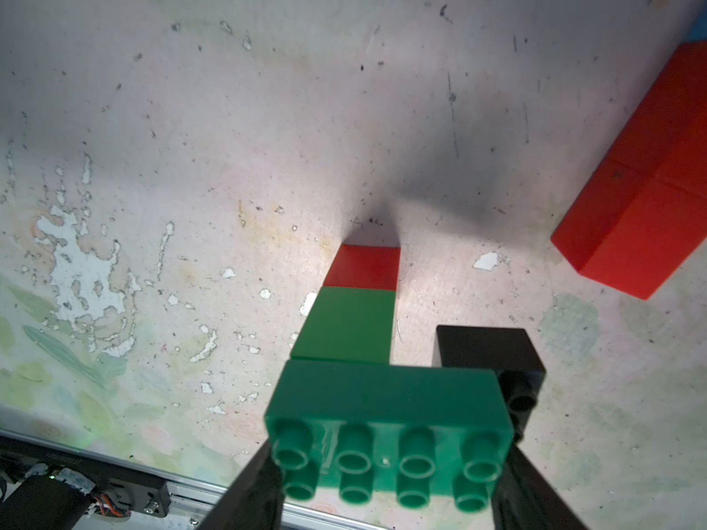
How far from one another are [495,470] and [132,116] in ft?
0.655

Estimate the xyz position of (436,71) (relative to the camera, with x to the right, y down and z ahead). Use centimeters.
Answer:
(3.4, -7.3, 12.1)

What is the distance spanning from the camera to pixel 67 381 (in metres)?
0.268

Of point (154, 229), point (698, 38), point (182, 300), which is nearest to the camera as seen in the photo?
point (698, 38)

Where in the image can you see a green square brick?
(346, 321)

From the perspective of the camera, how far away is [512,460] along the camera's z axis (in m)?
0.073

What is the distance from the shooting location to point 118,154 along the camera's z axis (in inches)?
6.55

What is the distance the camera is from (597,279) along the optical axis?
0.370ft

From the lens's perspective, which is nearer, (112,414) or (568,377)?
(568,377)

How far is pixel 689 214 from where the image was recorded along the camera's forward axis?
0.317 ft

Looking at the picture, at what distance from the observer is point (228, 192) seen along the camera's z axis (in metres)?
0.163

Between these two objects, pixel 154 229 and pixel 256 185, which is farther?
pixel 154 229

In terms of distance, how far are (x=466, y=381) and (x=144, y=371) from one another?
0.258 metres

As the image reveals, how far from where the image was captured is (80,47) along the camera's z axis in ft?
0.479

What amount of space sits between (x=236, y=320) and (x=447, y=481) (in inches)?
6.40

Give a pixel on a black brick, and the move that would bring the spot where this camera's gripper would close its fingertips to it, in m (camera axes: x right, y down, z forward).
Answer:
(483, 348), offset (0.034, -0.028, 0.002)

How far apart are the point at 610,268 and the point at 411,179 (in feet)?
0.294

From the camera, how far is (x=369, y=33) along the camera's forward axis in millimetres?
120

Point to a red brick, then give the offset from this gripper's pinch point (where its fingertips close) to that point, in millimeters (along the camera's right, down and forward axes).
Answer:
(363, 269), offset (-4, -51, 47)

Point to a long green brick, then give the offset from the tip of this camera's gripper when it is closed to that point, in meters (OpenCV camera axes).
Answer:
(387, 413), offset (-0.001, -0.020, -0.022)

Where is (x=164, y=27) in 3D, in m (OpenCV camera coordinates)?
(-0.078, -0.092, 0.135)
